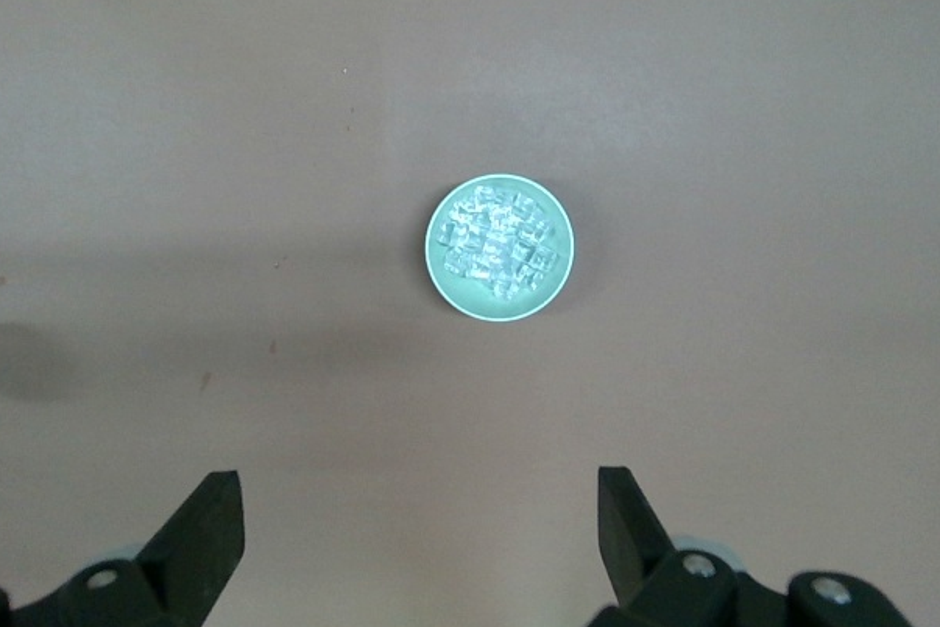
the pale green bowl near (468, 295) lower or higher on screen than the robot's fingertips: Higher.
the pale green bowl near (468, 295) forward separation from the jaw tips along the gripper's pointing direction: 40.7 cm.
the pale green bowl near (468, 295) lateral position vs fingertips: Right: 2.2 cm.
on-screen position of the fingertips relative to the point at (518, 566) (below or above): Above.
